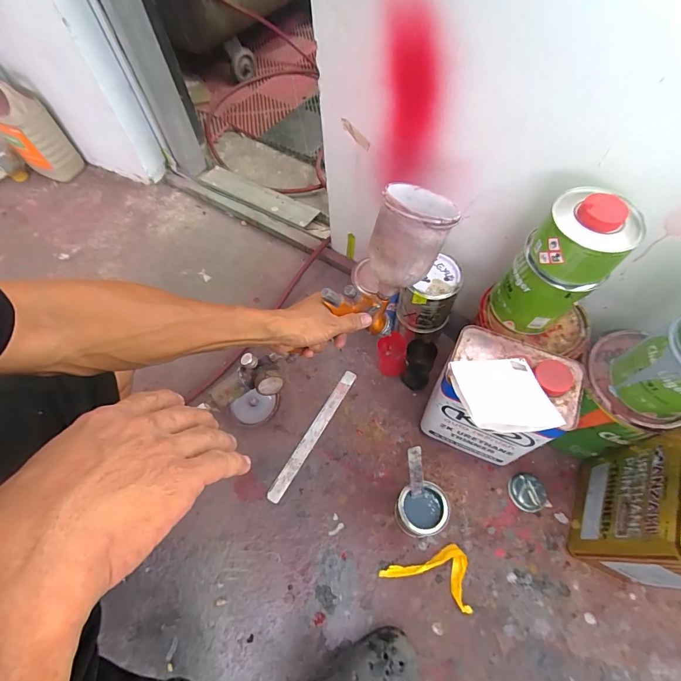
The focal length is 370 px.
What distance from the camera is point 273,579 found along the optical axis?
23.46 inches

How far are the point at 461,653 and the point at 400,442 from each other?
0.316 m

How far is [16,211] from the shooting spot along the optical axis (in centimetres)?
108.1

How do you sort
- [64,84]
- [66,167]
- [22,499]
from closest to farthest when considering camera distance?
1. [22,499]
2. [64,84]
3. [66,167]

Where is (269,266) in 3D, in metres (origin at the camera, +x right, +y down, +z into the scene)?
(-0.183, -0.189, 0.940)

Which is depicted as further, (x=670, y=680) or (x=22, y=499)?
(x=670, y=680)

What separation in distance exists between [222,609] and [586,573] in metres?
0.581

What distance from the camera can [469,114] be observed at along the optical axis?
0.511 meters

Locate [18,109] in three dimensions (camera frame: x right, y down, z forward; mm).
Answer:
(-875, -627, 995)

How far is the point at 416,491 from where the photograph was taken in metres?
0.565

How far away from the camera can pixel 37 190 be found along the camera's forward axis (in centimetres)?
114.2

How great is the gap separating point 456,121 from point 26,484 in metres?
0.610

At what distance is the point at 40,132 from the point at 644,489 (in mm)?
1571

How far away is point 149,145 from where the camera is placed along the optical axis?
1056 mm

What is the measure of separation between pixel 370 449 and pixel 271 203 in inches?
27.04

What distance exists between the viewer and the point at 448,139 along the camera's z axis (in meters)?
0.554

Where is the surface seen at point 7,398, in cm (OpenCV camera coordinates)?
(-41.1, 7.1, 45.2)

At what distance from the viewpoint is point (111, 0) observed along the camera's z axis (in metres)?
0.835

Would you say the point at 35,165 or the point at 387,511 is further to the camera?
the point at 35,165

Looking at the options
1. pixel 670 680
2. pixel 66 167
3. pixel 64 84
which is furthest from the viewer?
pixel 66 167

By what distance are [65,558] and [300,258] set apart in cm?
84.1

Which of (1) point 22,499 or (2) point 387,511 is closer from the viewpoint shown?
(1) point 22,499

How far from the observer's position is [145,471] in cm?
19.3
